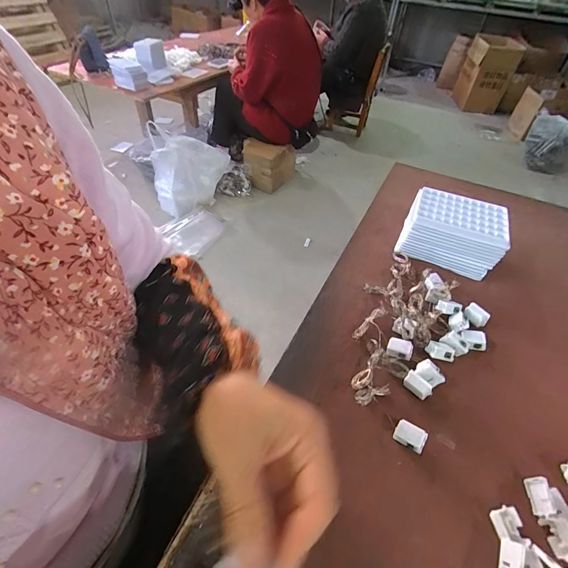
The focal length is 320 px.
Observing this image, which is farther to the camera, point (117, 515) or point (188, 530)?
point (117, 515)

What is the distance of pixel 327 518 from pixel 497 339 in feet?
1.08

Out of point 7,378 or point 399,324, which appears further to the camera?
point 399,324

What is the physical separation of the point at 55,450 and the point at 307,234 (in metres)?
1.54

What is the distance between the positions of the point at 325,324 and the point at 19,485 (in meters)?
0.31

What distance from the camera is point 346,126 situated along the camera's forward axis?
2.53 m

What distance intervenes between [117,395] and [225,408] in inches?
4.08

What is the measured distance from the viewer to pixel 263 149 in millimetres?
1681

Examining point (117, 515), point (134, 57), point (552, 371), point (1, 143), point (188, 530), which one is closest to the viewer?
point (1, 143)

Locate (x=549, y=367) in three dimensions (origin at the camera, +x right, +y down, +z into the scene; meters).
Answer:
(0.313, 0.099, 0.381)

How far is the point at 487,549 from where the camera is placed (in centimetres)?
26.5

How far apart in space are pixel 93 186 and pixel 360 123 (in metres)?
2.64

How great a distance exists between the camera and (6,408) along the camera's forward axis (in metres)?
0.18

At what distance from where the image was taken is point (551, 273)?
0.47 meters

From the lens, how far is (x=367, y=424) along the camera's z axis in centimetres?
32.9

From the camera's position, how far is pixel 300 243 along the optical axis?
164.4cm

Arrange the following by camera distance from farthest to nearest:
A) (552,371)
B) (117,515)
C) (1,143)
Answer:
1. (552,371)
2. (117,515)
3. (1,143)

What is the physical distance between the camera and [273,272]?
4.920ft

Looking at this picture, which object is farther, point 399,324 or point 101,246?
point 399,324

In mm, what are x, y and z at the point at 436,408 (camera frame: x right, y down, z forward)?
(161, 132, 342)

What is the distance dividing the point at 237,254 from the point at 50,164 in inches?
53.93

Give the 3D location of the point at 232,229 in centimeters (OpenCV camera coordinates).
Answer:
(-26.3, -28.0, 165.7)

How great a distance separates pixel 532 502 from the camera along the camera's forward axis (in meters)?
0.29
